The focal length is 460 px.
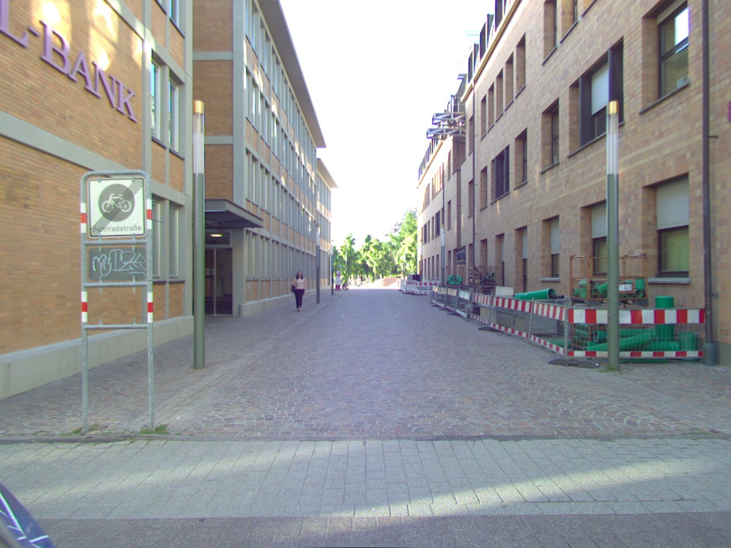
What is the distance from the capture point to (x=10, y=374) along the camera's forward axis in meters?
5.96

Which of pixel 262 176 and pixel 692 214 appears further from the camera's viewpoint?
pixel 262 176

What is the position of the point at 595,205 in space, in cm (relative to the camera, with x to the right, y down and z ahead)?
(659, -191, 1307)

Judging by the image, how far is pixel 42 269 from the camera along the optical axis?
6.90 meters

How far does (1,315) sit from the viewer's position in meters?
6.11

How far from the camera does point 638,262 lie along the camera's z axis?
34.3ft

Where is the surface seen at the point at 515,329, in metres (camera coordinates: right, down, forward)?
(3.79, 1.36, 11.58)

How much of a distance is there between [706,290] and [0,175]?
11.5m

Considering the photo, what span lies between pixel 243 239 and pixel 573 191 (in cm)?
1174

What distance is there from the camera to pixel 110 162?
28.4 feet

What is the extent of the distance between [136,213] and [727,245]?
9.17 meters

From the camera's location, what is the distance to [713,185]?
8.17 m

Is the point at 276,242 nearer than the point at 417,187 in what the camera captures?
Yes

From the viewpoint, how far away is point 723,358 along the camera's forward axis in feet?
26.3

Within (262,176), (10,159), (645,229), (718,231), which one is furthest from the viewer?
(262,176)

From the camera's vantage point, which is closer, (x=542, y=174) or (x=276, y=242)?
(x=542, y=174)

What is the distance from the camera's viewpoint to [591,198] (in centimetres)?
1273

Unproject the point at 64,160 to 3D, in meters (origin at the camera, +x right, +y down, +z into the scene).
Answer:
(-4.87, -1.79, 7.34)

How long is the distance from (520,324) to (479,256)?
13.4m

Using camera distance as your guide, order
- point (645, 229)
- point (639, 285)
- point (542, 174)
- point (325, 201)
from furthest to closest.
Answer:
point (325, 201) → point (542, 174) → point (645, 229) → point (639, 285)

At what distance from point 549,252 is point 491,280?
437 cm

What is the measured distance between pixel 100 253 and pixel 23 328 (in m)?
2.18

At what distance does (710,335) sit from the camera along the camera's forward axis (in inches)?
321
